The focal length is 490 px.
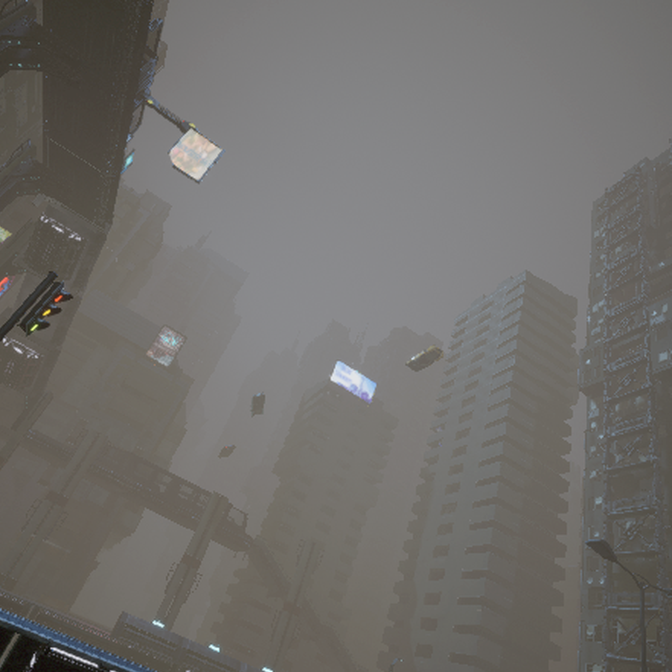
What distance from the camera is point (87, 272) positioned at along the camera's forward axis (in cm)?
4232

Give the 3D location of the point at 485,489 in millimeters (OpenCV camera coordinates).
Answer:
(18804, 19992, 62061)

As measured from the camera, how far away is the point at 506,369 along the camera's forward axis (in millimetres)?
73974

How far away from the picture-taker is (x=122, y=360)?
74.6 metres

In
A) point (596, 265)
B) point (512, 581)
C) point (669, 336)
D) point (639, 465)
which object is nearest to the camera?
point (639, 465)

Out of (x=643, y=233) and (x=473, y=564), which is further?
(x=643, y=233)

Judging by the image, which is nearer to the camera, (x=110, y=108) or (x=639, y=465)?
(x=110, y=108)

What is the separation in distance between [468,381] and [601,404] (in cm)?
2623

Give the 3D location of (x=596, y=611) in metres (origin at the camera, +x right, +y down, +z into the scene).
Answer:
(22.34, 24.04, 41.73)

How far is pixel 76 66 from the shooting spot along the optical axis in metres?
28.7

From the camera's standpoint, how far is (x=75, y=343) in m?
75.7

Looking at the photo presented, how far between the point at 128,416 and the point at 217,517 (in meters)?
23.4

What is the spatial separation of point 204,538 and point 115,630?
1700 centimetres

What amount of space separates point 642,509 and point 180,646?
4129cm

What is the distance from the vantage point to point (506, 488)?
6112cm

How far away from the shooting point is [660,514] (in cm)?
4003

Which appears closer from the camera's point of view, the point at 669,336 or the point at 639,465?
the point at 639,465

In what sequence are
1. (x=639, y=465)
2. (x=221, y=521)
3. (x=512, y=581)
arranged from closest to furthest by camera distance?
(x=639, y=465) < (x=512, y=581) < (x=221, y=521)

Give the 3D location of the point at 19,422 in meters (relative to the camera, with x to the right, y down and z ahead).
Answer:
(-32.69, 9.11, 47.26)

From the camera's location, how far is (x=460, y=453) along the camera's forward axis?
71923mm

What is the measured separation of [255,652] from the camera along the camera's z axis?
211ft

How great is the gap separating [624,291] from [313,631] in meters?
59.1

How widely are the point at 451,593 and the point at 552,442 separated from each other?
85.9ft
